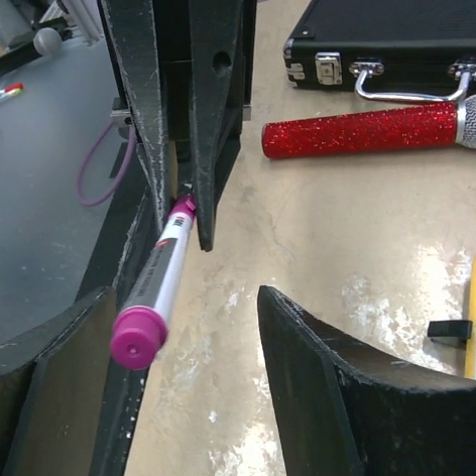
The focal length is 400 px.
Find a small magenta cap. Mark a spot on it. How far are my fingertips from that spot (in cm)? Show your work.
Where the fingertips would meet: pixel (184, 295), depth ~ 14.9 cm
Small magenta cap: pixel (138, 337), depth ~ 7.2 cm
Forward = object depth - fingertip depth = 7.2 - 14.9 = -7.7 cm
Right of the fingertips ~ -0.8 cm
Down from the fingertips ~ -0.2 cm
Distance = sqrt(forward**2 + right**2 + down**2) = sqrt((-7.7)**2 + (-0.8)**2 + (-0.2)**2) = 7.7 cm
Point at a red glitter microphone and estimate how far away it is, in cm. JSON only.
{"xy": [473, 123], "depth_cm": 34.6}
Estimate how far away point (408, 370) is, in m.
0.077
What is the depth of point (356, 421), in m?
0.064
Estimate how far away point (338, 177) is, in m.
0.416
